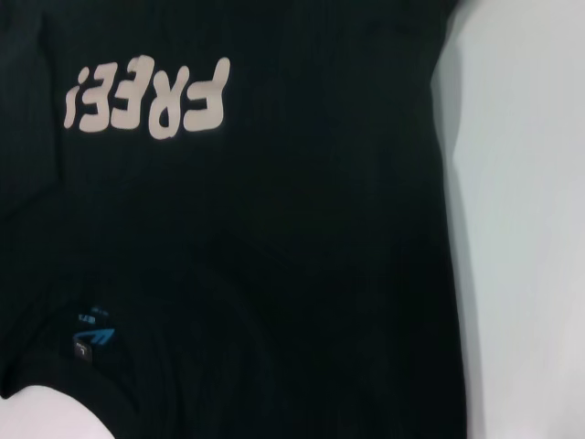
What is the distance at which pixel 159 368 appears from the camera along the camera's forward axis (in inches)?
12.95

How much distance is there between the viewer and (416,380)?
9.57 inches

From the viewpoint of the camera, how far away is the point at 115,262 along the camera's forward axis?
1.224 feet

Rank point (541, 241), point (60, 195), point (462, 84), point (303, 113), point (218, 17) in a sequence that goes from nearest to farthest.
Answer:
point (541, 241) < point (462, 84) < point (303, 113) < point (218, 17) < point (60, 195)

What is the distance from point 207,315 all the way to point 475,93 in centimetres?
18.5

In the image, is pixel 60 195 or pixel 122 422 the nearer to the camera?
pixel 122 422

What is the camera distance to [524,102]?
0.788 ft

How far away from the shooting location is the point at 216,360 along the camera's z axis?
307 mm

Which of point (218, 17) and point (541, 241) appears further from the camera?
point (218, 17)

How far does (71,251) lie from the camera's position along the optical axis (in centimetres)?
40.4

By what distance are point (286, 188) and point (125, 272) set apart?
0.134m

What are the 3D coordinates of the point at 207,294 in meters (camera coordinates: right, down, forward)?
(-0.053, 0.042, 0.321)

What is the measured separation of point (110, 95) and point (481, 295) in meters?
0.307

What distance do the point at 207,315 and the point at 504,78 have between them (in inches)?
7.77

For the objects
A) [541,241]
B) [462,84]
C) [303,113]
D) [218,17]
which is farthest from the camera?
[218,17]

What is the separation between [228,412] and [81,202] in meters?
0.203

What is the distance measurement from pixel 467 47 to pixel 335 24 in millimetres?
78

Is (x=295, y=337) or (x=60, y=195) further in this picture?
(x=60, y=195)

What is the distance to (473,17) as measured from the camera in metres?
0.261

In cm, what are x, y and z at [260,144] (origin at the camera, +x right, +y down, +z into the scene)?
(-2.2, -4.5, 32.1)

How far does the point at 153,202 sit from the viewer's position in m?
0.365

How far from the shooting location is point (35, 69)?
47.4cm

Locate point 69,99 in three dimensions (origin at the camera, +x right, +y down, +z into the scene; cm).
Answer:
(-18.2, -9.7, 44.6)
